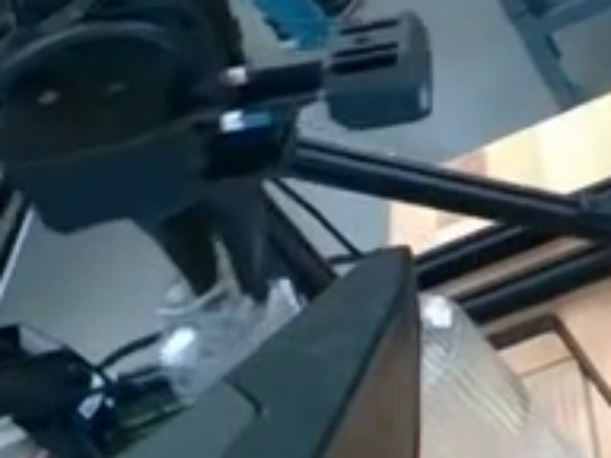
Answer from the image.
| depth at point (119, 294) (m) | 2.537 |
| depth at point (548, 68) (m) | 2.104 |
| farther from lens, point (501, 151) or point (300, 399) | point (501, 151) |
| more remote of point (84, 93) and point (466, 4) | point (466, 4) |
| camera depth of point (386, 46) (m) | 0.348 |
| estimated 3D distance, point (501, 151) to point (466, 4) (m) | 1.850 |
